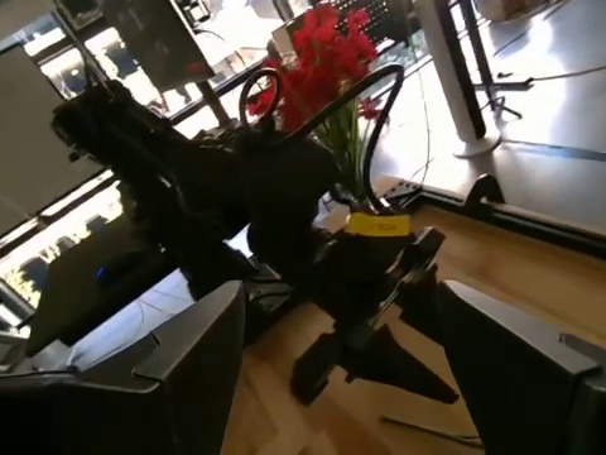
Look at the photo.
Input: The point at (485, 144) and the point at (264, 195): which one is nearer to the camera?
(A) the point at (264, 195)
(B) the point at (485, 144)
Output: (A) the point at (264, 195)
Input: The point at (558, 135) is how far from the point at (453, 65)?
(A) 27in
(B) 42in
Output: (A) 27in
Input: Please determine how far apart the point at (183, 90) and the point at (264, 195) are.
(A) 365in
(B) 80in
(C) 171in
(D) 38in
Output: (D) 38in
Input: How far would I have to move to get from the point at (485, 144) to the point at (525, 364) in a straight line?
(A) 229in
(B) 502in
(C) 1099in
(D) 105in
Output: (D) 105in
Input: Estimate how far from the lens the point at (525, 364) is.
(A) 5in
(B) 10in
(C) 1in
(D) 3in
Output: (D) 3in
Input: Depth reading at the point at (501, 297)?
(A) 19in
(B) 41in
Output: (A) 19in
